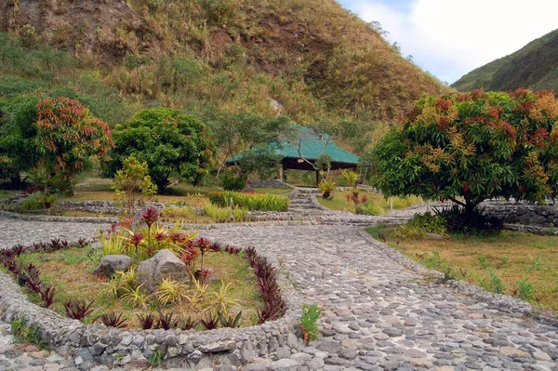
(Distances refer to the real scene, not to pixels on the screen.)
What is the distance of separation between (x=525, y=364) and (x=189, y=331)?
11.0 ft

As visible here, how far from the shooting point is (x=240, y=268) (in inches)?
336

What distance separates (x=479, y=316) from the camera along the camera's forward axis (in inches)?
241

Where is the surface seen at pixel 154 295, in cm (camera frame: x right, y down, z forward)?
(-165, 146, 620)

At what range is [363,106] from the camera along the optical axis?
1913 inches

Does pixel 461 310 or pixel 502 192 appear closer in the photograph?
pixel 461 310

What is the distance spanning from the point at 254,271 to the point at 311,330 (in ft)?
9.33

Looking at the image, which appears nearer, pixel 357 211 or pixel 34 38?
pixel 357 211

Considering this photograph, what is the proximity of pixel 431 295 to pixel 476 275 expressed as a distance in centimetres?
158

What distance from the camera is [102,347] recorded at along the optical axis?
4.70m

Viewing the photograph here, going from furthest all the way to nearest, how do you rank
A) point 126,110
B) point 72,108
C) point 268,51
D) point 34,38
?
point 268,51
point 34,38
point 126,110
point 72,108

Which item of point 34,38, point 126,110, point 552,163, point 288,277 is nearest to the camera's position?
point 288,277

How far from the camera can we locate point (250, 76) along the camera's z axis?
50406 mm

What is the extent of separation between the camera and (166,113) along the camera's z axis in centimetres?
2298

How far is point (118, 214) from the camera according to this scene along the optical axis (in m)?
17.8

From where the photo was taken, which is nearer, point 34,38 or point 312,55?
point 34,38

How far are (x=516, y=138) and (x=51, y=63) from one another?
36.7 m

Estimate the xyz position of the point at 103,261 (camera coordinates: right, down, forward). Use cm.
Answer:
(-275, 119, 732)

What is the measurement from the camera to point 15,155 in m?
17.4

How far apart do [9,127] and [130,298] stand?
15259 millimetres

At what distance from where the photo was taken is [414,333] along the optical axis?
5465 mm

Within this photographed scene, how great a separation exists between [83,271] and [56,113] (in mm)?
10571

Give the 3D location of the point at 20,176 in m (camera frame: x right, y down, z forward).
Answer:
(-14.72, -0.53, 26.64)
